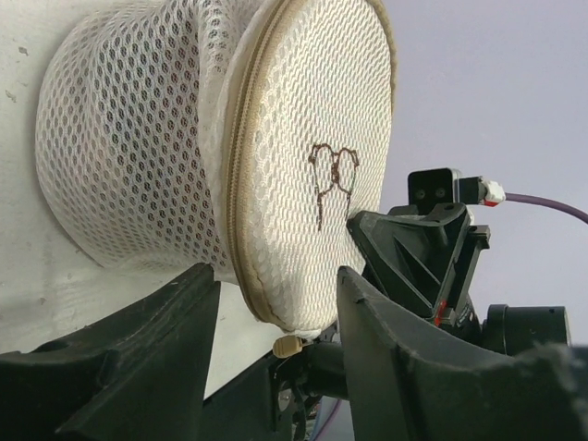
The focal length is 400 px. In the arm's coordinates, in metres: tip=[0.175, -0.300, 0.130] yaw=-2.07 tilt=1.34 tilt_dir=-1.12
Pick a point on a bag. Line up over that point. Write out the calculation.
Bag: pixel (215, 110)
Going straight down, the gripper lands at: (274, 272)
Error right in the image: about -0.029 m
Error up in the image: about 0.054 m
Image right, in the arm's axes = (cos(yaw), sin(yaw)) = (cos(-2.07), sin(-2.07)) = (-0.479, -0.878)
Image up, in the arm's axes = (-sin(yaw), cos(yaw)) = (0.878, -0.479)
Move = error right * image right + error up * image up = -0.029 * (-0.479, -0.878) + 0.054 * (0.878, -0.479) = (0.061, 0.000) m
Target = tip + move = (0.175, -0.300) + (0.061, 0.000) = (0.236, -0.300) m
Length of the move = sqrt(0.061^2 + 0.000^2) = 0.061 m
Lined up before moving (within 0.02 m)? 0.061 >= 0.02, so no
